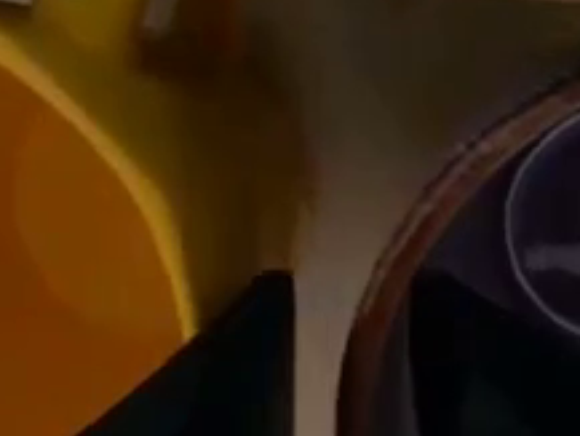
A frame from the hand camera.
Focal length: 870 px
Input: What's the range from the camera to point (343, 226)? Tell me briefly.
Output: Estimated at 18.9 cm.
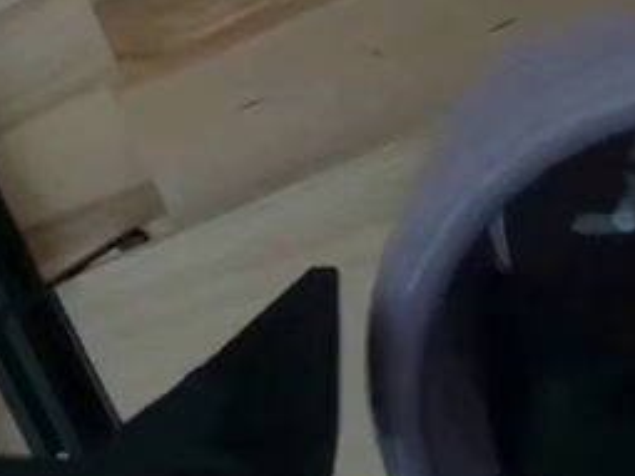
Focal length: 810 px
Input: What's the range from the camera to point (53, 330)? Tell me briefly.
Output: Estimated at 27.5 cm.
